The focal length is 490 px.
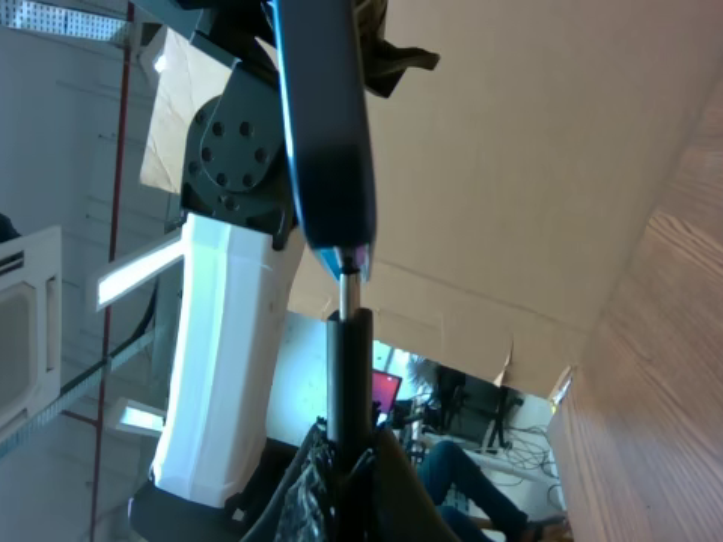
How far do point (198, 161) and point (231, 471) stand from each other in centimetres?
18.6

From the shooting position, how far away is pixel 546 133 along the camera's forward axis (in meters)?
0.73

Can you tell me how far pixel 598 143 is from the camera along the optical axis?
0.72 m

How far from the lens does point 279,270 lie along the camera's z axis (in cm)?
26.8

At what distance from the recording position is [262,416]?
0.31 meters

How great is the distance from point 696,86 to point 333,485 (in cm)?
80.9

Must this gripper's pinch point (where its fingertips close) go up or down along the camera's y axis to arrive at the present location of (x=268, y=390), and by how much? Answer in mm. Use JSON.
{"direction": "down", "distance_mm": 40}

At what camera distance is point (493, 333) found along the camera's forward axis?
2.890 ft

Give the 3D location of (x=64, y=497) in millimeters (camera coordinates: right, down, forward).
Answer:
(-2428, 1851, 3974)

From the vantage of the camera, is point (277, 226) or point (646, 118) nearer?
point (277, 226)

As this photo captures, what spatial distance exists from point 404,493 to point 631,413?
64.3 centimetres

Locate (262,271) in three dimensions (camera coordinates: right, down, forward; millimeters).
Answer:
(-52, 0, 259)

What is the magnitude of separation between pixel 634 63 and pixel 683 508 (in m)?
0.56

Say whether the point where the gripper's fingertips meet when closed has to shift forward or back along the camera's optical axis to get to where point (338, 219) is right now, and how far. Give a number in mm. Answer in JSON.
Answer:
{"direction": "back", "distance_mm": 39}

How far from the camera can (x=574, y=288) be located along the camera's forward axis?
0.81 meters

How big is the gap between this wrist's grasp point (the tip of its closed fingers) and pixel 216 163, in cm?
18.6

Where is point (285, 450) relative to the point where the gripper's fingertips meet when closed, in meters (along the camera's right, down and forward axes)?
(-0.057, 0.101, 0.273)

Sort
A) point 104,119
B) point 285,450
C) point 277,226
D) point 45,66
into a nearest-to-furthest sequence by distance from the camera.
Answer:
point 277,226 → point 285,450 → point 45,66 → point 104,119

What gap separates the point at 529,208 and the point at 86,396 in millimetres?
3986

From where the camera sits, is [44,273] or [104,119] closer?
[44,273]

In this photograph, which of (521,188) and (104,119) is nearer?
(521,188)

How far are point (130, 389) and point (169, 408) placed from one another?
4.16m

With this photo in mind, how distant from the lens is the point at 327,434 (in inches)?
3.25

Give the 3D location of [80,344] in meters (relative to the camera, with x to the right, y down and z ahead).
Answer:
(-2.080, 0.541, 3.614)

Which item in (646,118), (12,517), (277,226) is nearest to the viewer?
(277,226)

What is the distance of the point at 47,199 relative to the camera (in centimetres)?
304.4

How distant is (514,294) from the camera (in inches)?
33.14
